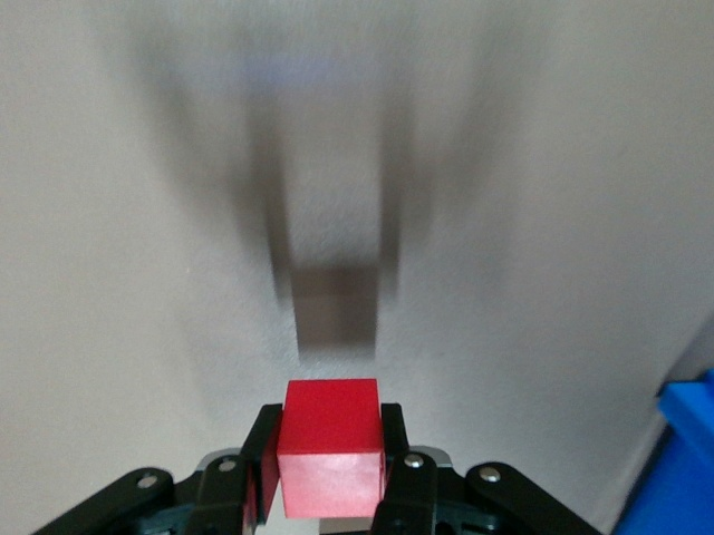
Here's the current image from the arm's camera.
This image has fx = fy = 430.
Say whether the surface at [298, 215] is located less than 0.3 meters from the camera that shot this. yes
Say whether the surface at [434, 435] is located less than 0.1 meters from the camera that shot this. no
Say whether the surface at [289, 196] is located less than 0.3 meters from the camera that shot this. yes
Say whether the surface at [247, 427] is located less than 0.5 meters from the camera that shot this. yes
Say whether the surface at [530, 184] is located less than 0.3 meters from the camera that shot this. yes
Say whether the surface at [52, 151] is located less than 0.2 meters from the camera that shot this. yes
